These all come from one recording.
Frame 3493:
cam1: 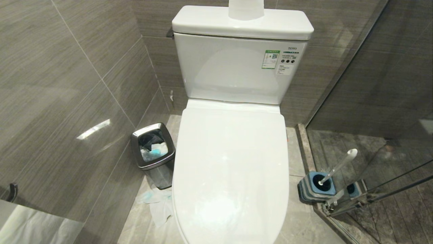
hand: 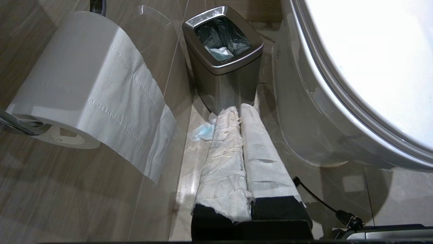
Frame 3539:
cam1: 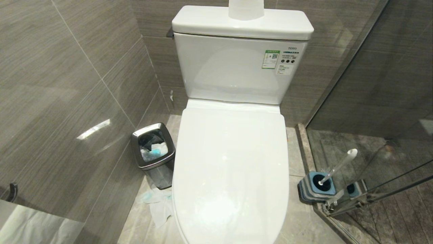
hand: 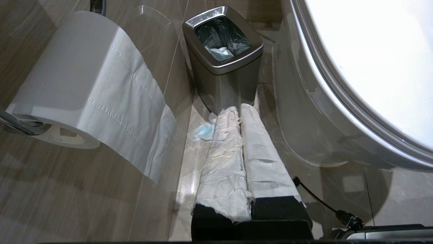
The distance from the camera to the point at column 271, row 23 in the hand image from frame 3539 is 1106mm.
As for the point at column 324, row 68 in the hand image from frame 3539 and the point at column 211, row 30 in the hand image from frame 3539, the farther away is the point at column 211, row 30 in the hand image from frame 3539.
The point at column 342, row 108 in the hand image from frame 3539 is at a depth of 348mm.
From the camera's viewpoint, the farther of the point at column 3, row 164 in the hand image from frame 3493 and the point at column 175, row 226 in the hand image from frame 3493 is the point at column 175, row 226 in the hand image from frame 3493.
